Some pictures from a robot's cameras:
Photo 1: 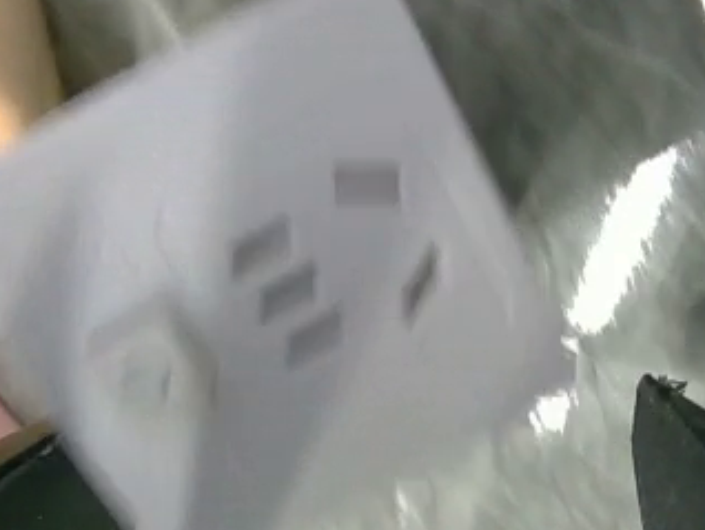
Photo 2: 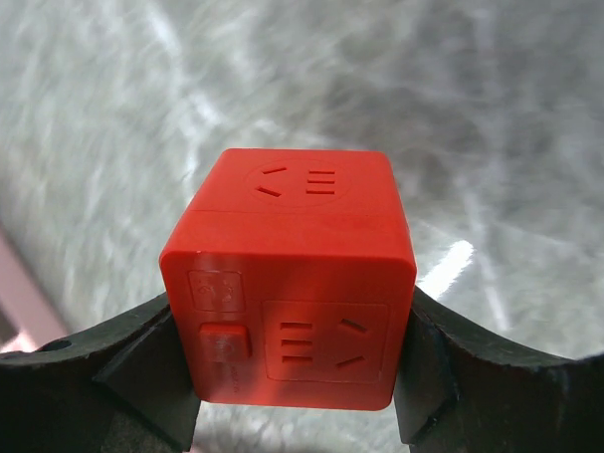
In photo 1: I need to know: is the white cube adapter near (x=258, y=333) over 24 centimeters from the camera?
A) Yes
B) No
B)
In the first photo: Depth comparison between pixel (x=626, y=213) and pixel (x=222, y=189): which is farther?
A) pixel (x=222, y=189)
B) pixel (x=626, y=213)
B)
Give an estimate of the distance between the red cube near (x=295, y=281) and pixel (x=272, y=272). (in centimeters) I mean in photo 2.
0.6 centimeters.
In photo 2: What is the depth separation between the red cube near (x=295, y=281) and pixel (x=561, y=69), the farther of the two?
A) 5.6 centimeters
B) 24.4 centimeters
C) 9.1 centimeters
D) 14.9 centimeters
A)
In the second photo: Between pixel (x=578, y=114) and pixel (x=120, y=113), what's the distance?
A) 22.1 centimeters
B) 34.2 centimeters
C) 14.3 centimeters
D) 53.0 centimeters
A)
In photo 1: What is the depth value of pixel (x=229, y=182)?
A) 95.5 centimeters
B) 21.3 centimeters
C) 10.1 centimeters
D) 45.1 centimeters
C)
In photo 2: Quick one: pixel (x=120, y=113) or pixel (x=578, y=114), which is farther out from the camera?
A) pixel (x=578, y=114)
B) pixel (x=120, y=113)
B)
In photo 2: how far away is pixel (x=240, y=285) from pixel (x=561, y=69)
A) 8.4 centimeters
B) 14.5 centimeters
B)
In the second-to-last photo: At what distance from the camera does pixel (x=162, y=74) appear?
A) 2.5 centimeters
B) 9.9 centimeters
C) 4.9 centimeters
B)
